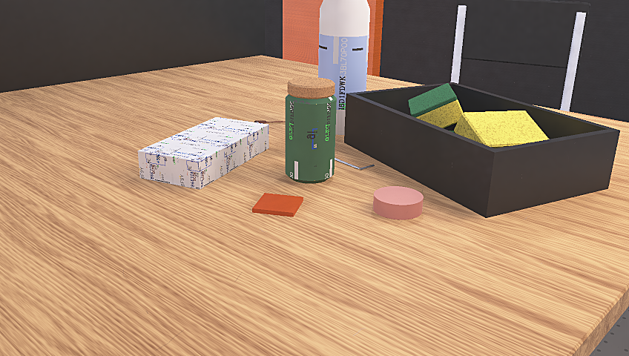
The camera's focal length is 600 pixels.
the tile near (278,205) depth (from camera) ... 26 inches
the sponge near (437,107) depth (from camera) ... 31 inches
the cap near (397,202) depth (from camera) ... 25 inches
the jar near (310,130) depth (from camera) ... 28 inches
